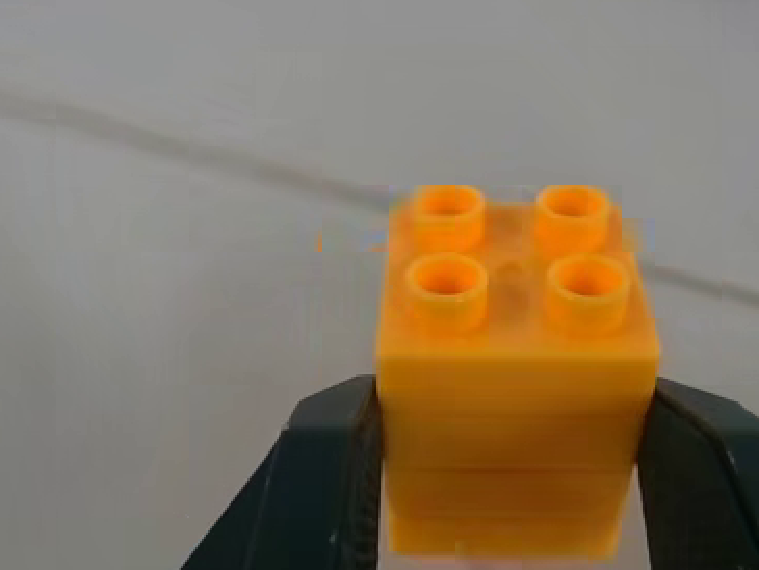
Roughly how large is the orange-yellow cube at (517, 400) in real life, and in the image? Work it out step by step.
Physical size ≈ 4.5 cm
Edge pixels: (517, 204), (517, 556)
Apparent size = 556 - 204 = 352 px
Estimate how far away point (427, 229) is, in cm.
9.8
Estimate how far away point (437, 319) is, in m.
0.087
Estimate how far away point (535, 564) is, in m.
0.105
